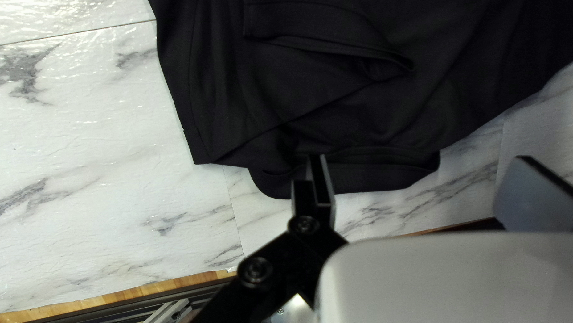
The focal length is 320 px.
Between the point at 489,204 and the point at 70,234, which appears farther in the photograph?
the point at 489,204

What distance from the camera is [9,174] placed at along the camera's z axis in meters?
0.300

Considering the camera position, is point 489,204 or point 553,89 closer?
point 553,89

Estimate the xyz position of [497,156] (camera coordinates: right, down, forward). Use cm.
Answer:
(24.0, -0.6, 37.8)

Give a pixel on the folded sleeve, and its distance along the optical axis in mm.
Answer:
[305,24], 279 mm

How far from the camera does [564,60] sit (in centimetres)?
33.5

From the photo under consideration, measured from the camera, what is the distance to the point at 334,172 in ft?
1.089

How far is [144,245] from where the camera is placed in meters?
0.352

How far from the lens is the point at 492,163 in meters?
0.381

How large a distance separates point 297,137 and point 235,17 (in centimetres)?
11.8

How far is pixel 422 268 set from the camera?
2.85 inches

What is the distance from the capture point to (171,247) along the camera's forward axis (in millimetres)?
358

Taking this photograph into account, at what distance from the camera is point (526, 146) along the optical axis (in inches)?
14.92

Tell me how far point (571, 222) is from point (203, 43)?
25.8 centimetres

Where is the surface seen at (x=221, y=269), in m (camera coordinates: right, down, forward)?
(-0.076, 0.128, 0.381)

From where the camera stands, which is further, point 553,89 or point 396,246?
point 553,89

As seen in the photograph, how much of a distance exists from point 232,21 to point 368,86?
0.137 metres

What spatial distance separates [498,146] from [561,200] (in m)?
0.292
